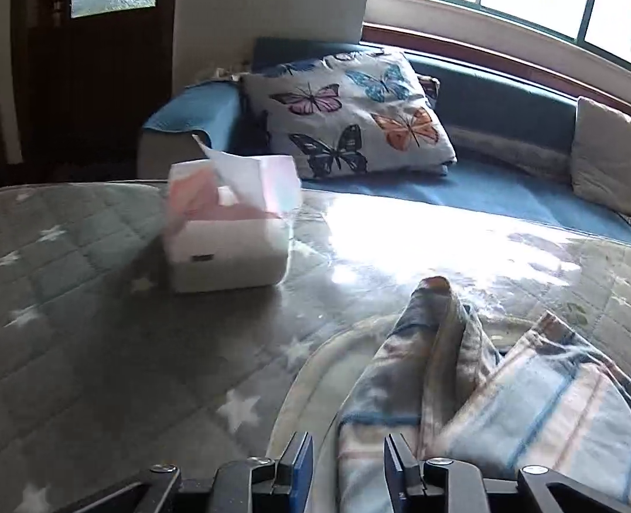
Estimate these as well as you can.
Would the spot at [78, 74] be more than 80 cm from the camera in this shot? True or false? true
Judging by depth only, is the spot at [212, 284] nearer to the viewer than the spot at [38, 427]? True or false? false
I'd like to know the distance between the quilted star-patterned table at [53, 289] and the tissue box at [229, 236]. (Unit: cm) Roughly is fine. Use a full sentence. The 3D distance between the quilted star-patterned table at [53, 289] and the tissue box at [229, 236] comes to 15 cm.
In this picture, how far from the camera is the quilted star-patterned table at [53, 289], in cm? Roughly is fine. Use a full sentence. From the lens, the quilted star-patterned table at [53, 289] is about 31 cm away.
